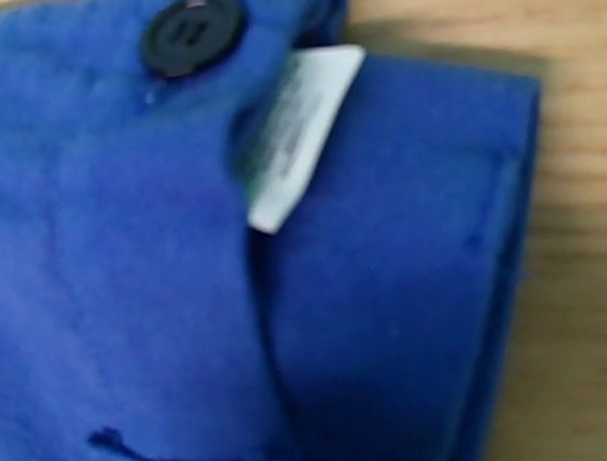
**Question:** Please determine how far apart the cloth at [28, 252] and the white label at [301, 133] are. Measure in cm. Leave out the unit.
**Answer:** 6.6

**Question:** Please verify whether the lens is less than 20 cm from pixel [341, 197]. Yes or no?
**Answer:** yes

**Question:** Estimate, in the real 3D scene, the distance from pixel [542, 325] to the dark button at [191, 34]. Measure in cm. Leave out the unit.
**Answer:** 7.9

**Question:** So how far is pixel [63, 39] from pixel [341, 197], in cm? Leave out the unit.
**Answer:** 7.9

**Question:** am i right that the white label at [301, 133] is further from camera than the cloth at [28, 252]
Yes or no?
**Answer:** no

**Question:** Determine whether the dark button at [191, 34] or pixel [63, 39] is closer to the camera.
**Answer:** dark button at [191, 34]

